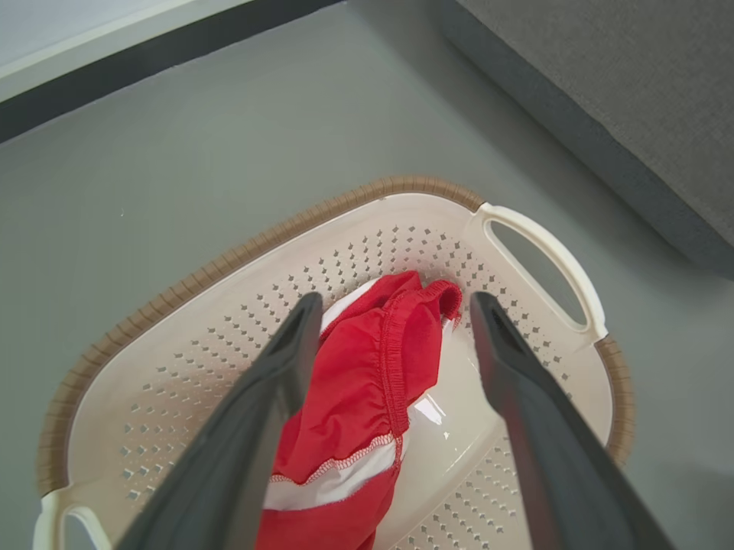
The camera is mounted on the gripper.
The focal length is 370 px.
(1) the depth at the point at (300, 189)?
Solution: 43 cm
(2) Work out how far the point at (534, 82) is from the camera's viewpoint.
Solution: 38 cm
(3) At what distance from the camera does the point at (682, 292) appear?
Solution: 41 cm
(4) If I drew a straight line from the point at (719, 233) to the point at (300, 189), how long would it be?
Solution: 41 cm
